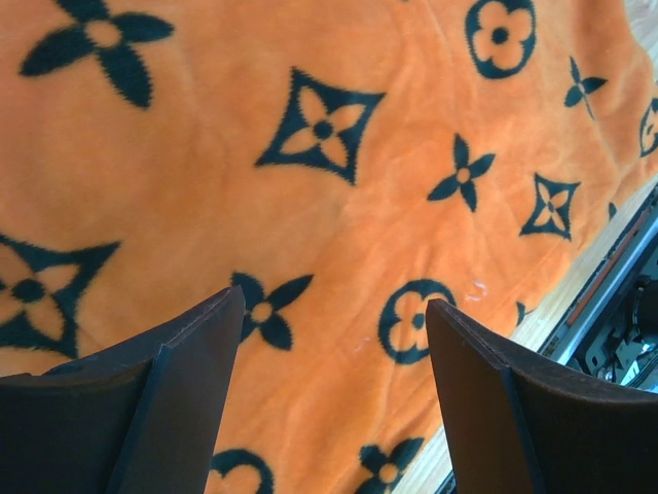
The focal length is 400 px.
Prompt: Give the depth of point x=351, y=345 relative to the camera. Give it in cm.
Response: 23.0 cm

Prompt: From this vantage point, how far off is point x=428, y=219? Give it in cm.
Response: 24.5 cm

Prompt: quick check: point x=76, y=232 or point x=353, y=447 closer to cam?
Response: point x=76, y=232

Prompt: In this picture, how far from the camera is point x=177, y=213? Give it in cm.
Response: 16.6 cm

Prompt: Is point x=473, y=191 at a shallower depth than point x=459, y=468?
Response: nope

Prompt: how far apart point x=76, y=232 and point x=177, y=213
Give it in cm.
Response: 3.7 cm

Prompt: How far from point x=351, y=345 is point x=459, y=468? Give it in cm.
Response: 12.7 cm

